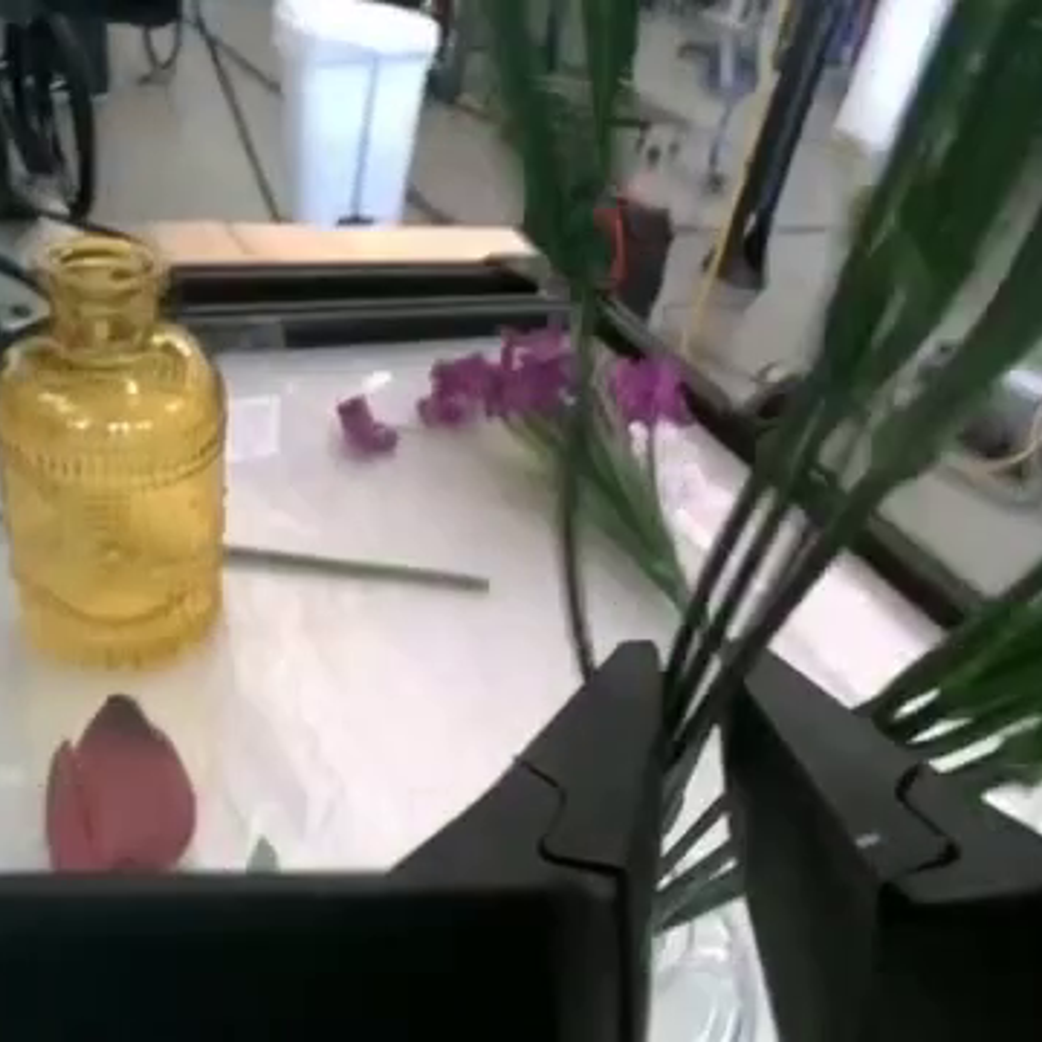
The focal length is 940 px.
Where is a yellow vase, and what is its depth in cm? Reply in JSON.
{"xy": [102, 389], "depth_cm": 25.8}
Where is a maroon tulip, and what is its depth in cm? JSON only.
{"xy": [120, 791], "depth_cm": 23.6}
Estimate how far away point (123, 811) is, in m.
0.233
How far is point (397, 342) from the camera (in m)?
0.535
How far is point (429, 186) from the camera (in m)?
3.314
